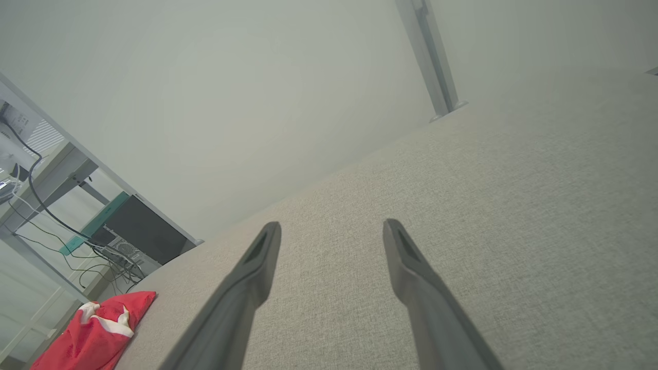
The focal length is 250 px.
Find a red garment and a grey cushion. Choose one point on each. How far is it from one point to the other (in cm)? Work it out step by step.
Red garment: at (88, 348), depth ≈ 35.7 cm
Grey cushion: at (517, 185), depth ≈ 23.6 cm
Offset in the image plane ≈ 58.5 cm
Depth offset = 35.7 - 23.6 = 12.1 cm
Straight-line distance = √(offset in the image plane² + depth offset²) = √(58.5² + 12.1²) = 59.7 cm
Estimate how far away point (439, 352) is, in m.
0.061
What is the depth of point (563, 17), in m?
0.545
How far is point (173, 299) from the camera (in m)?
0.446
